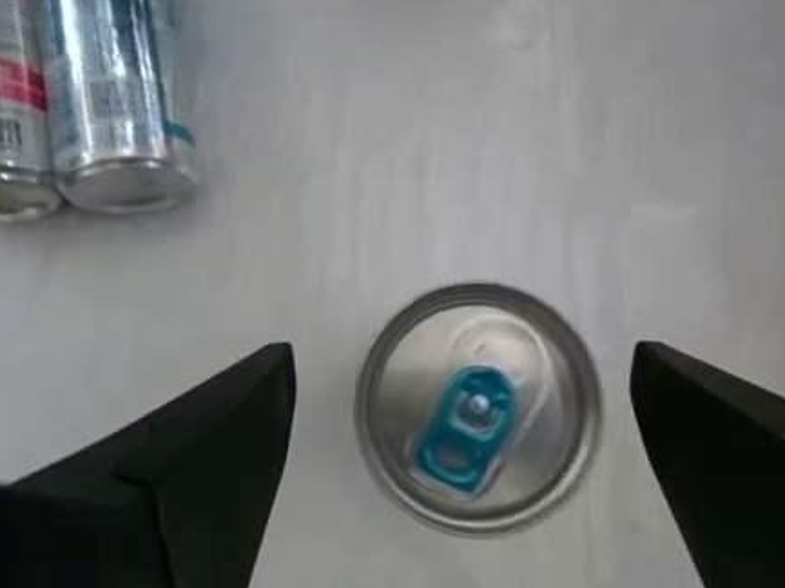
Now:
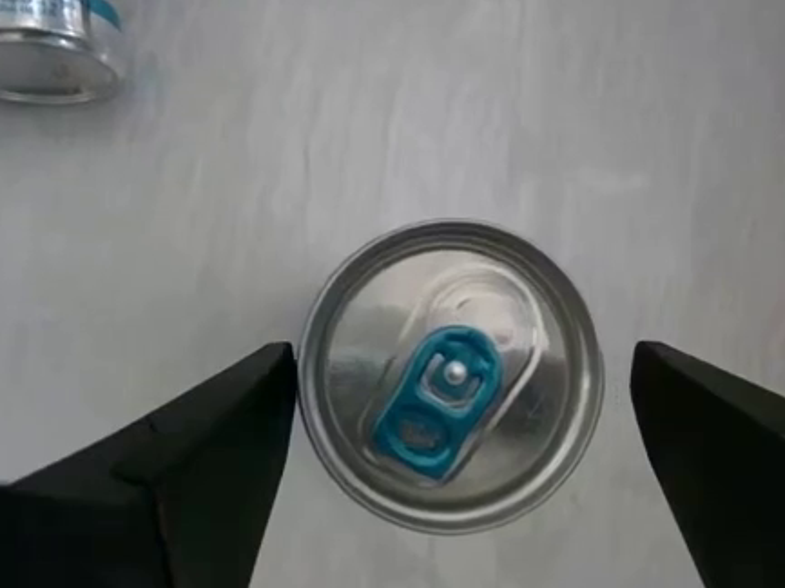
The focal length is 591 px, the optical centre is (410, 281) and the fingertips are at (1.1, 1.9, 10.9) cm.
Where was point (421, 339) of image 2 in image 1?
[449, 379]
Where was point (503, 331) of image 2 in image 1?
[515, 368]
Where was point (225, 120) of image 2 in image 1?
[283, 207]
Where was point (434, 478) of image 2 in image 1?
[467, 492]
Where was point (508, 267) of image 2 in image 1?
[518, 316]
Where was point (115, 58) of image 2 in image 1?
[191, 169]
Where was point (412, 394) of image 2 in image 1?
[446, 424]
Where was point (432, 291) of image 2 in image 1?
[455, 340]
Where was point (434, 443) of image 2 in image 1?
[466, 464]
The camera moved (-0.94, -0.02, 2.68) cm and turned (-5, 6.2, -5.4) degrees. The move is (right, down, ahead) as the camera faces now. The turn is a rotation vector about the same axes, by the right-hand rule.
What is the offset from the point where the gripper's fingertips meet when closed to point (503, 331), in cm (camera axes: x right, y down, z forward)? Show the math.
Same point in image 1: (515, 368)
Lens distortion: small
With the camera's turn undone = (515, 368) rotated by (5, -6.2, 5.4) degrees = (443, 321)
Shift in x = 443 - 503 = -60 px
Pixels from centre = 443 - 410 = 33 px
Depth = (focal length * move right - pixels from centre * move ahead) / shift = (591 * (-0.94) - 33 * 2.68) / (-60) = (-555.54 - 88.44) / (-60) = -643.98 / (-60) = 10.7 cm
Right of the camera = (x - centre x) * depth / focal length = (503 - 410) * 10.7 / 591 = 1.7 cm
Down from the camera = (y - centre y) * depth / focal length = (331 - 281) * 10.7 / 591 = 0.9 cm
Offset = (right, down, depth) - fingertips = (1.7, 0.9, 10.7) - (1.1, 1.9, 10.9) = (0.6, -1.0, -0.2) cm
If I closed now, would that point be between the fingertips? yes
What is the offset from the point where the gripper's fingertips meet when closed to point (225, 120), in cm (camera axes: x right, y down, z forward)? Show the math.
Same point in image 1: (283, 207)
Lens distortion: small
With the camera's turn undone = (283, 207) rotated by (5, -6.2, 5.4) degrees = (222, 136)
Shift in y = 136 - 120 = 16 px
Pixels from centre = 136 - 281 = -145 px
Depth = (focal length * move down - pixels from centre * move ahead) / shift = (591 * (-0.02) - (-145) * 2.68) / 16 = (-11.82 - (-388.6)) / 16 = 376.78 / 16 = 23.5 cm
Right of the camera = (x - centre x) * depth / focal length = (225 - 410) * 23.5 / 591 = -7.4 cm
Down from the camera = (y - centre y) * depth / focal length = (120 - 281) * 23.5 / 591 = -6.4 cm
Offset = (right, down, depth) - fingertips = (-7.4, -6.4, 23.5) - (1.1, 1.9, 10.9) = (-8.5, -8.3, 12.6) cm
If I closed now, would that point be between the fingertips? no
